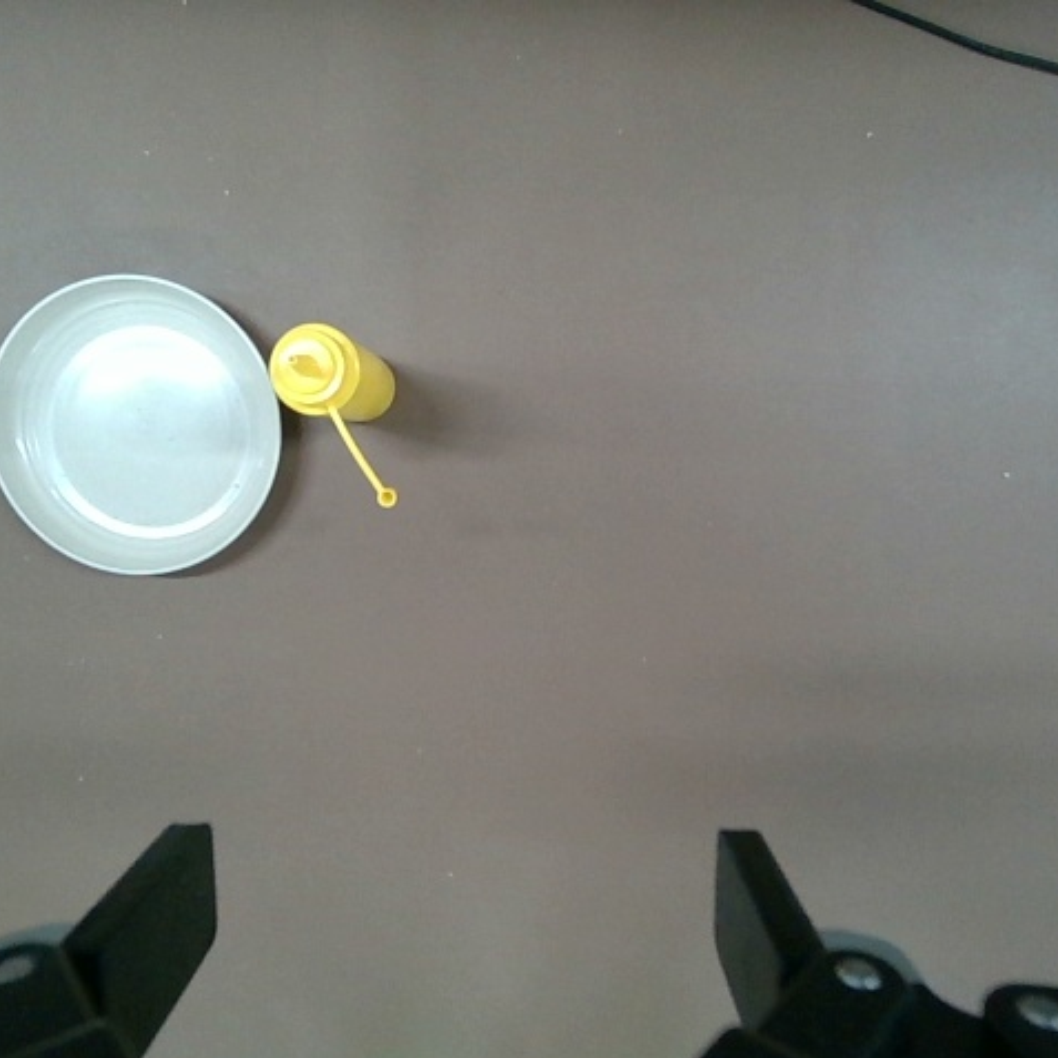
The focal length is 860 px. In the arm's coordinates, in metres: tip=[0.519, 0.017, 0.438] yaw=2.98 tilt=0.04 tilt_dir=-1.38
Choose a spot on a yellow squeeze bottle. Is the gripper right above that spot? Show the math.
Yellow squeeze bottle: at (324, 375)
Where the gripper would land: (515, 569)
Error right in the image ≈ -0.093 m
Error up in the image ≈ 0.120 m
Image right, in the arm's axes = (cos(yaw), sin(yaw)) = (cos(2.98), sin(2.98)) = (-0.987, 0.161)
Image up, in the arm's axes = (-sin(yaw), cos(yaw)) = (-0.161, -0.987)
Move = error right * image right + error up * image up = -0.093 * (-0.987, 0.161) + 0.120 * (-0.161, -0.987) = (0.072, -0.133) m
Goal = tip + move = (0.519, 0.017) + (0.072, -0.133) = (0.591, -0.116) m
Length of the move = sqrt(0.072^2 + (-0.133)^2) = 0.151 m
Lined up (within 0.02 m)? 0.151 >= 0.02, so no
